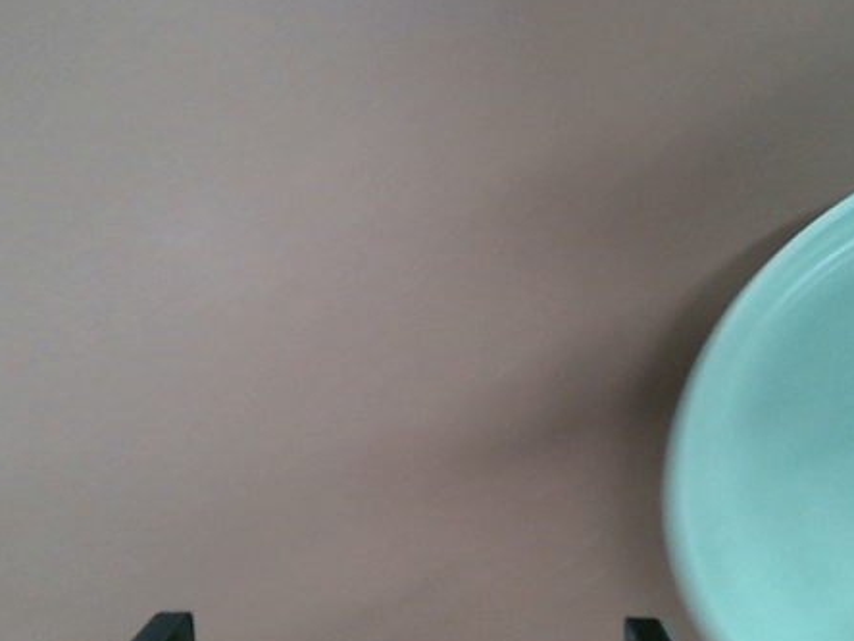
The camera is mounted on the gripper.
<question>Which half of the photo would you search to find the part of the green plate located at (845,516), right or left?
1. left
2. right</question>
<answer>2</answer>
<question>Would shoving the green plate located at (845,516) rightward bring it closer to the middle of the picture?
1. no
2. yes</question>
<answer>1</answer>
